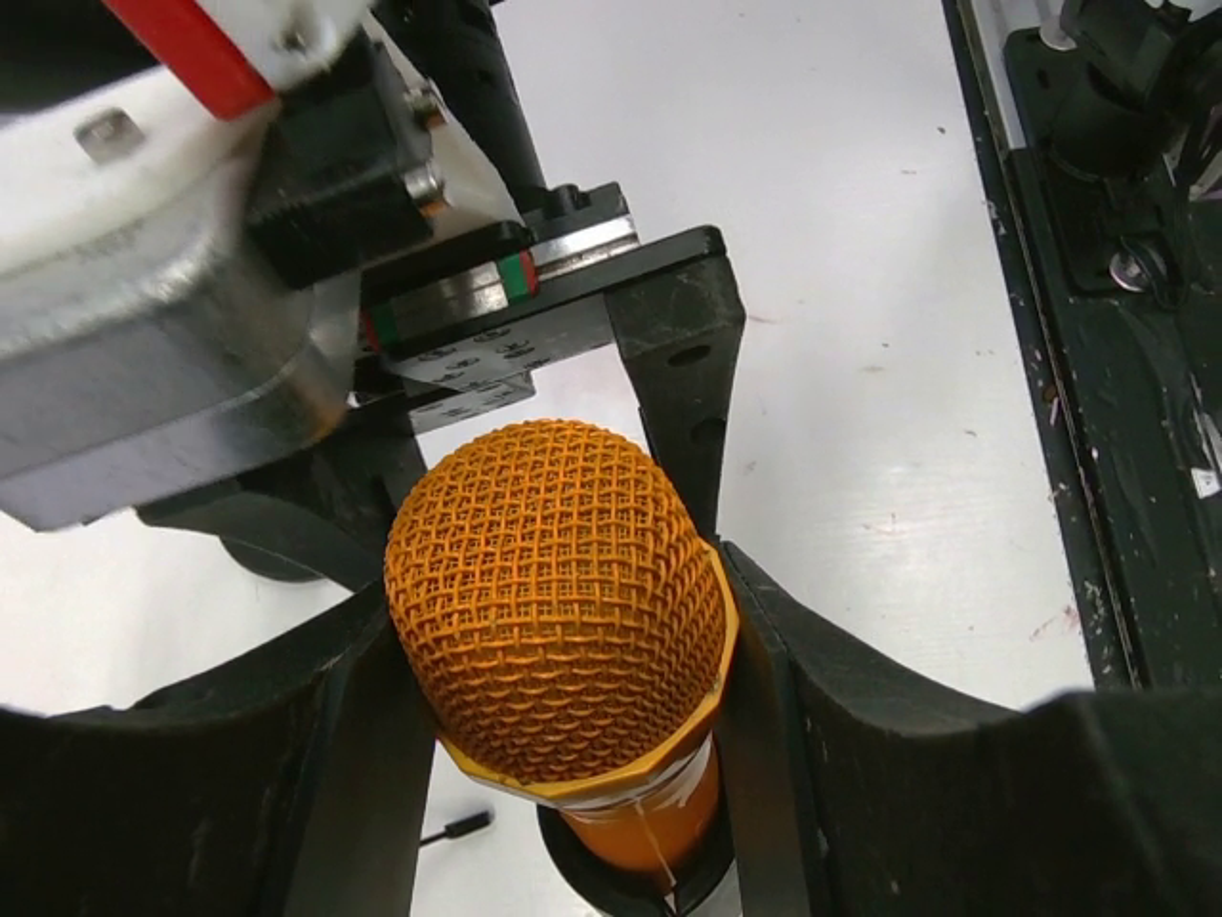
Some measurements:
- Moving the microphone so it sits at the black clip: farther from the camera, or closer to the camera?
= farther
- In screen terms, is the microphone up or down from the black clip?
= up
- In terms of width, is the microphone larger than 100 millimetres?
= No.
